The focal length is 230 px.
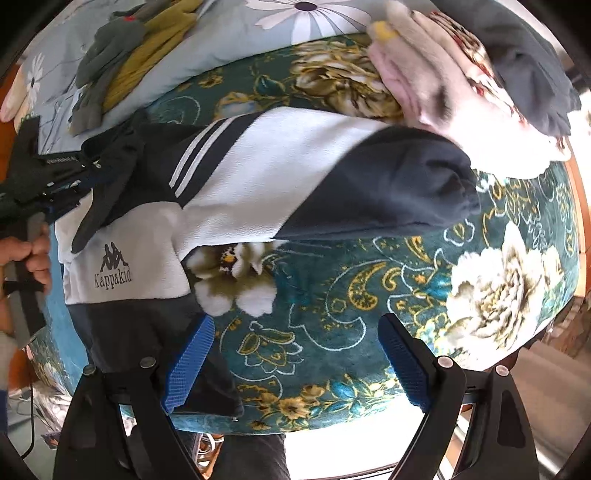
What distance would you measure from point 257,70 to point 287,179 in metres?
0.203

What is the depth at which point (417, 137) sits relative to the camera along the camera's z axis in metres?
0.190

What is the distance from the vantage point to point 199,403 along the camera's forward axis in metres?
0.247

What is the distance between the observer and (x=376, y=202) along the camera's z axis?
226 millimetres

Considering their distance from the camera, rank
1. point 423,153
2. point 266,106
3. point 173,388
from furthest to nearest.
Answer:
1. point 266,106
2. point 423,153
3. point 173,388

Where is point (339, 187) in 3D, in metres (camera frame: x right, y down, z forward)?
(0.050, -0.070, 0.236)

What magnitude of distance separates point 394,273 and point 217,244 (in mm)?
207

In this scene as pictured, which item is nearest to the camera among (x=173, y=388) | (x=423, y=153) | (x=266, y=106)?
(x=173, y=388)

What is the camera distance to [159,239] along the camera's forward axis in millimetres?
240

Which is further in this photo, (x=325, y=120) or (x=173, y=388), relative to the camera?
(x=325, y=120)

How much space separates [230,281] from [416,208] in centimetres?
22.4

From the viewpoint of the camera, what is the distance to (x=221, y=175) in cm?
24.7

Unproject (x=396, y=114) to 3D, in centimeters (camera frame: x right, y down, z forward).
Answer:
(13.6, -18.1, 23.8)

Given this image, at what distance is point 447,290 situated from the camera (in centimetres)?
23.6

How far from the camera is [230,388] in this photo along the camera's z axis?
0.259 metres

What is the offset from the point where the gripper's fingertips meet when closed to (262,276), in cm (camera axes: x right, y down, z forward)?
(-3.7, -0.8, 13.0)

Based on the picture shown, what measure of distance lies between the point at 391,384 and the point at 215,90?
0.495m

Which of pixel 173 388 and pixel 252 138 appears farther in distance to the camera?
pixel 252 138

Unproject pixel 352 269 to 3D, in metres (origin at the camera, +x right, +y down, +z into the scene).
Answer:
(0.066, 0.020, 0.248)

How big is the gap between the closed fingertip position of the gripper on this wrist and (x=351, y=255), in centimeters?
13.8

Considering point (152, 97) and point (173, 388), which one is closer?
point (173, 388)

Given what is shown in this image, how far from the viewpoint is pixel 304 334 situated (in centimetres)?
25.4

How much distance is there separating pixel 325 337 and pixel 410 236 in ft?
0.503

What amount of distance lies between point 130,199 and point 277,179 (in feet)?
0.708

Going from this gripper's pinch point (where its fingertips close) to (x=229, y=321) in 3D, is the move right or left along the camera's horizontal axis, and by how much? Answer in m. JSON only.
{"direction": "left", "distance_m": 0.080}

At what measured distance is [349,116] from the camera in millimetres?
230

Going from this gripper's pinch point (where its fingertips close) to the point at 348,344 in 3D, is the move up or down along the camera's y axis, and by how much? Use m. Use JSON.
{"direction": "down", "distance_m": 0.074}
